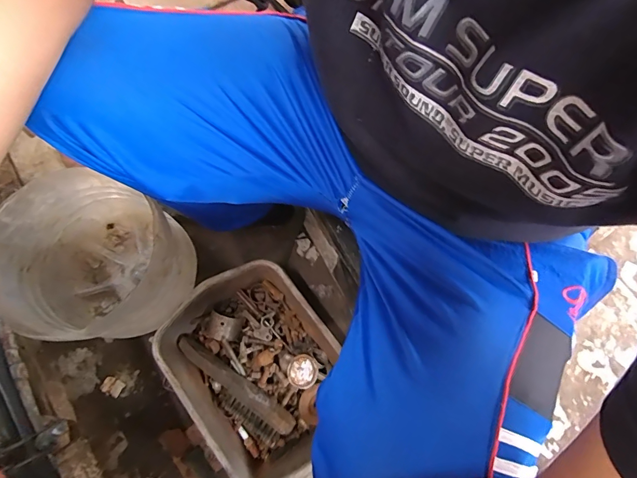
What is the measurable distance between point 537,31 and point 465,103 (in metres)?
0.058

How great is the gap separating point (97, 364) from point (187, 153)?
0.551 meters

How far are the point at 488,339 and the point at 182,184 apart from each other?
1.067ft

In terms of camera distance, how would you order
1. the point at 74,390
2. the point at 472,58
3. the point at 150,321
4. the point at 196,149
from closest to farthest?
the point at 472,58, the point at 196,149, the point at 150,321, the point at 74,390

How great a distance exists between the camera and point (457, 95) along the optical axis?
231mm

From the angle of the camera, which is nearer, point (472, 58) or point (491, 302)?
point (472, 58)

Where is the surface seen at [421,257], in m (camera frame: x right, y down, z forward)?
(0.095, 0.017, 0.352)

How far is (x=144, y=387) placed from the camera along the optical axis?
717 millimetres

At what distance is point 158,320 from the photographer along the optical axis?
65.2cm

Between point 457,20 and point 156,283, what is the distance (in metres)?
0.477

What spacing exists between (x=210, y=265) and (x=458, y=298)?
22.45 inches

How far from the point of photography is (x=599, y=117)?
6.85 inches

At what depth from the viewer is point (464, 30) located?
209 millimetres

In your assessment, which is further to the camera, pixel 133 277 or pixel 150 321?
pixel 133 277

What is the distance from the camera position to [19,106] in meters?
0.276

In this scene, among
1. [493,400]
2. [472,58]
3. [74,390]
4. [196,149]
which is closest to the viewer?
[472,58]

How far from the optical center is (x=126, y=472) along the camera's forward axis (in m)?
0.676

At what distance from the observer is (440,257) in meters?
0.348

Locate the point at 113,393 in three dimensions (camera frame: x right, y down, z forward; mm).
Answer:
(-387, 290, 707)

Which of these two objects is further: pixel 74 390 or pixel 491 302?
pixel 74 390

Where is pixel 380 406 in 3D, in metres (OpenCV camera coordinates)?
(0.046, 0.126, 0.287)

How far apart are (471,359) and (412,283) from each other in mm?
79

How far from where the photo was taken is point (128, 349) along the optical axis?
0.726m
